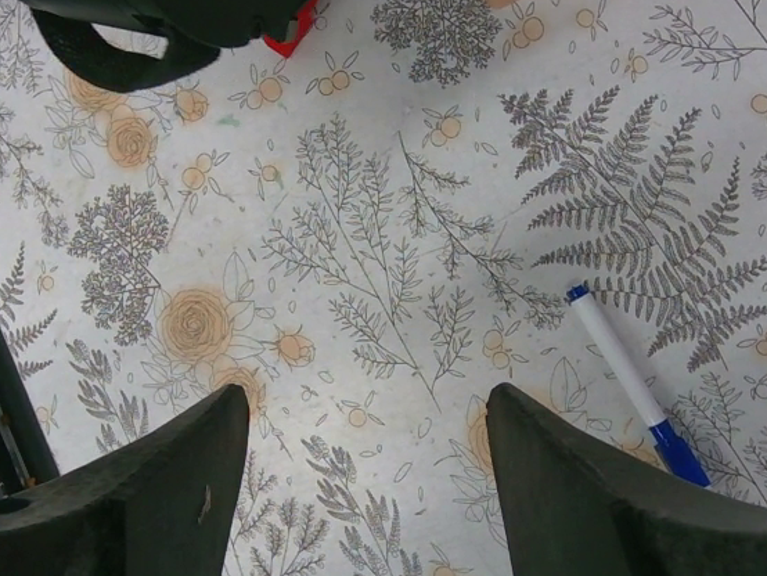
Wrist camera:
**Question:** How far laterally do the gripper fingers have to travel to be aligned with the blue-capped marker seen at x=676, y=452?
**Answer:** Right by 5.4 in.

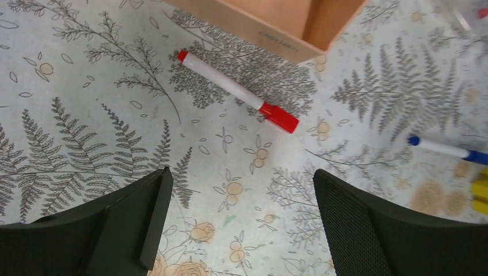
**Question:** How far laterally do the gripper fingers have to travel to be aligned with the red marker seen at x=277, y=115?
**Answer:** Right by 1.1 in.

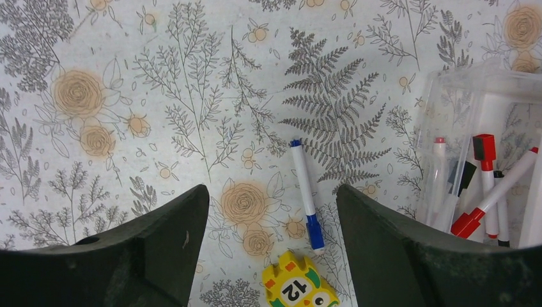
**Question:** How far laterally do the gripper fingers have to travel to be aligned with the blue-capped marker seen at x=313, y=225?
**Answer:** Right by 1.5 in.

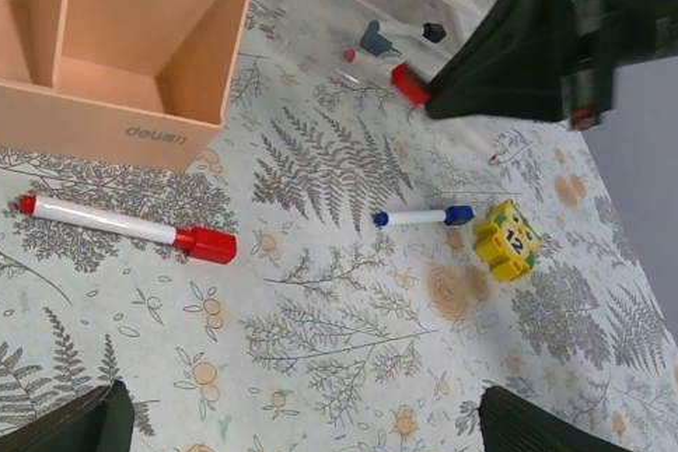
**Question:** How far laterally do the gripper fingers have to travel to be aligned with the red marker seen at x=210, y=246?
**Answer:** Left by 1.9 in.

